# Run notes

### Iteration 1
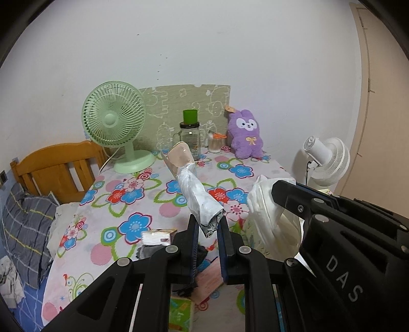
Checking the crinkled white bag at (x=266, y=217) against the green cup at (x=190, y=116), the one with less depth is the crinkled white bag.

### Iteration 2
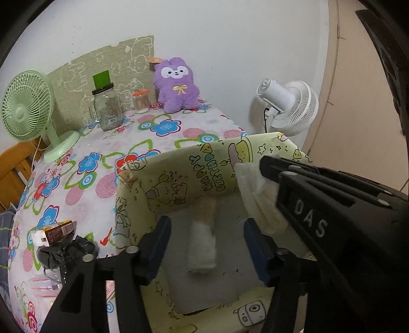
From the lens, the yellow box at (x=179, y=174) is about 16 cm away.
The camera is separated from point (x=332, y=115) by 74 cm.
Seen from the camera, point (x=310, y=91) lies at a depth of 47 cm.

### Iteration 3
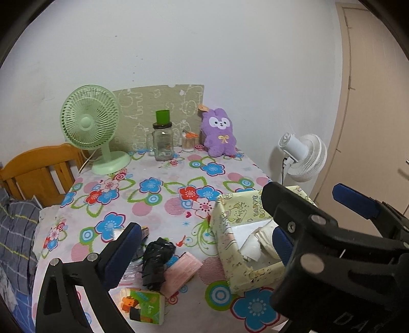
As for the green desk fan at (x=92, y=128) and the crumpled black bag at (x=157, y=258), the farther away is the green desk fan.
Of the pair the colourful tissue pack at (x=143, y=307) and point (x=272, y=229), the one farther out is point (x=272, y=229).
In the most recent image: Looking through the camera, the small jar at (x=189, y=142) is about 64 cm away.
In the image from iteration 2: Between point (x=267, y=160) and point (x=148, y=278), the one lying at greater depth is point (x=267, y=160).

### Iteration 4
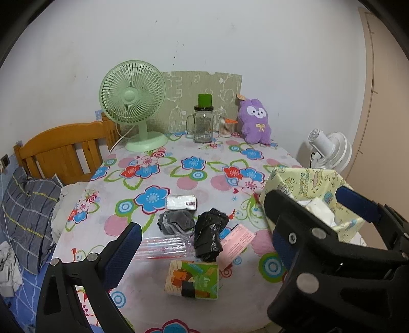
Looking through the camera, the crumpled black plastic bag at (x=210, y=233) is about 23 cm away.
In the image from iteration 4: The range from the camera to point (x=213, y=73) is 57 cm.
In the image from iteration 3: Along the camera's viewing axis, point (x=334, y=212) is 95 cm out.
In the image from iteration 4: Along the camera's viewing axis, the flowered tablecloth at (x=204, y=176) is 42 cm out.
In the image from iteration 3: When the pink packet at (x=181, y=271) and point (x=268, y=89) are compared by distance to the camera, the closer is the pink packet at (x=181, y=271).
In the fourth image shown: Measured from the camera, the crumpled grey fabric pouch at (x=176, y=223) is 24 cm away.
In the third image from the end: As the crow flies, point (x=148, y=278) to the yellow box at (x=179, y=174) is 12 cm.
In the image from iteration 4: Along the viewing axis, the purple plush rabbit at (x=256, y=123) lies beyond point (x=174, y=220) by 35 cm.
